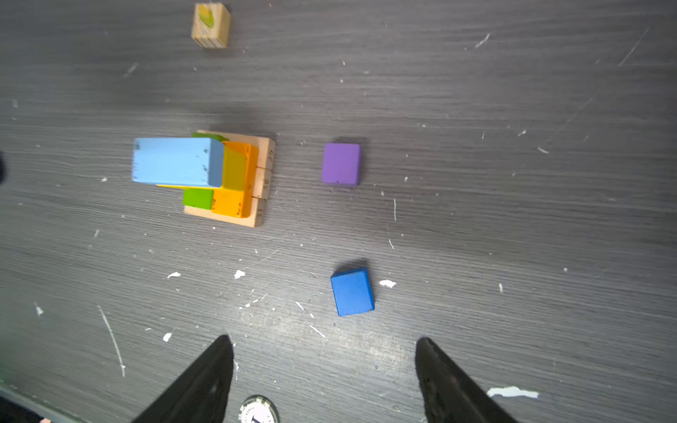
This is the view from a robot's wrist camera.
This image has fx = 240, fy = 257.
Using only one horizontal arrow key, which one, right or left, walks a crosshair from the light-blue brick located at column 184, row 162 onto the purple cube located at column 342, row 154? Format: JSON Answer: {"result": "right"}
In the camera view, does sliding the purple cube located at column 342, row 154 toward the light-blue brick located at column 184, row 162 mean moving it right or left? Format: JSON Answer: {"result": "left"}
